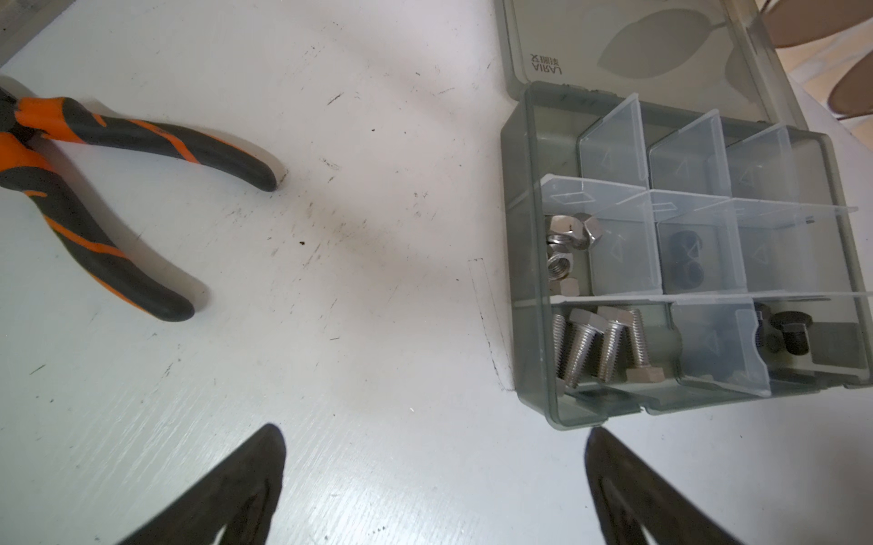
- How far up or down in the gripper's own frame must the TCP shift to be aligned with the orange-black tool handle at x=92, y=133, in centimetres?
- Up 7.7 cm
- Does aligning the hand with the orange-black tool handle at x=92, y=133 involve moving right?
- No
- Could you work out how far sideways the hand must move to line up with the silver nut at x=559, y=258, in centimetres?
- Right 8.4 cm
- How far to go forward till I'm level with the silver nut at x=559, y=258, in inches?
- About 5.0 in
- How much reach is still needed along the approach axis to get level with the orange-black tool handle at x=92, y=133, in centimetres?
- About 10.8 cm
